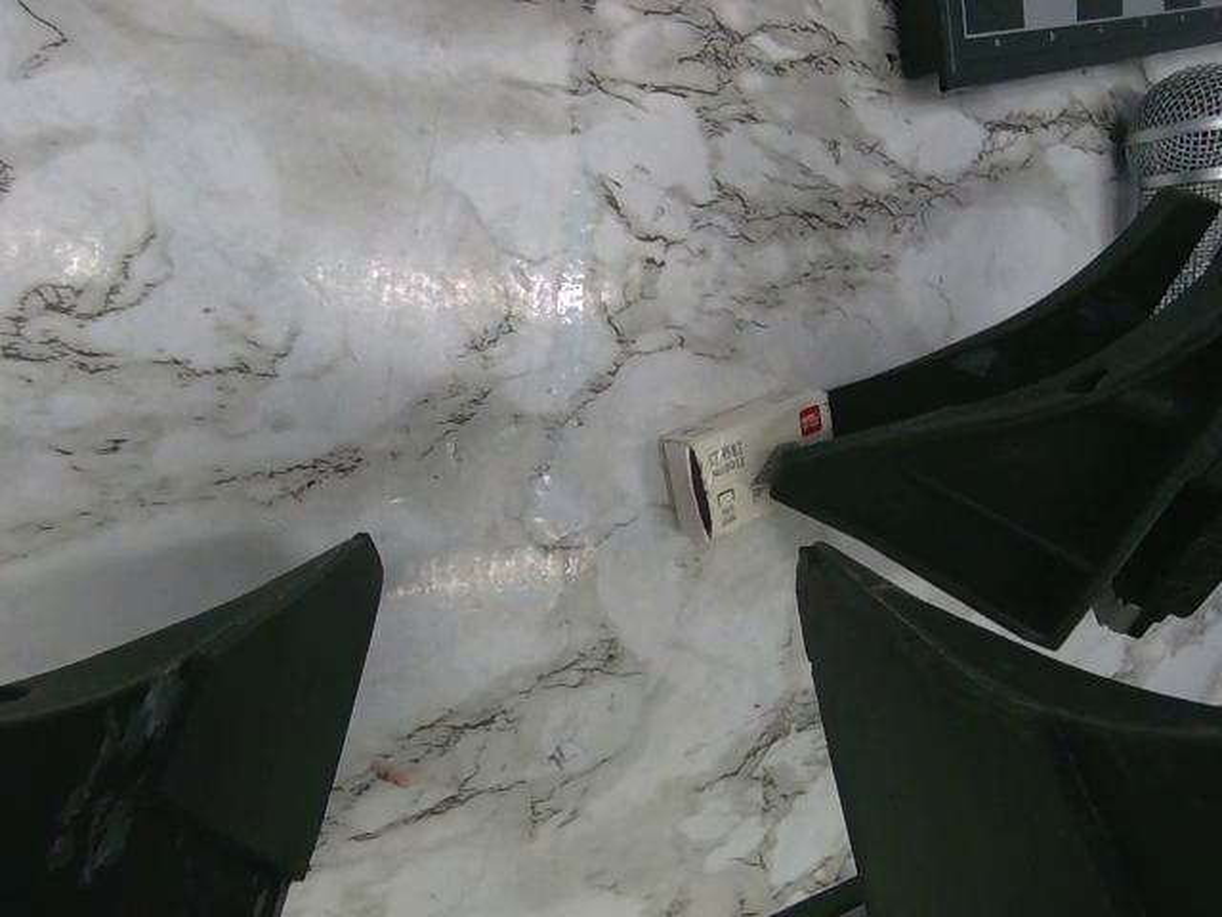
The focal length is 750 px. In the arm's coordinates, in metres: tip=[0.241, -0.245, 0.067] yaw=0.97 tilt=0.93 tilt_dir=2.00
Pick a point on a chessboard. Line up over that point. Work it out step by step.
Chessboard: pixel (974, 42)
Where the gripper would land: (475, 521)
Offset right in the image: about 0.169 m
Offset up in the image: about 0.148 m
Image right, in the arm's axes = (cos(yaw), sin(yaw)) = (cos(0.97), sin(0.97)) = (0.565, 0.825)
Image up, in the arm's axes = (-sin(yaw), cos(yaw)) = (-0.825, 0.565)
Move = offset right * image right + offset up * image up = 0.169 * (0.565, 0.825) + 0.148 * (-0.825, 0.565) = (-0.027, 0.223) m
Target = tip + move = (0.241, -0.245) + (-0.027, 0.223) = (0.214, -0.022) m
Distance to move = sqrt((-0.027)^2 + 0.223^2) = 0.225 m
Lined up before moving (within 0.02 m)? 0.225 >= 0.02, so no
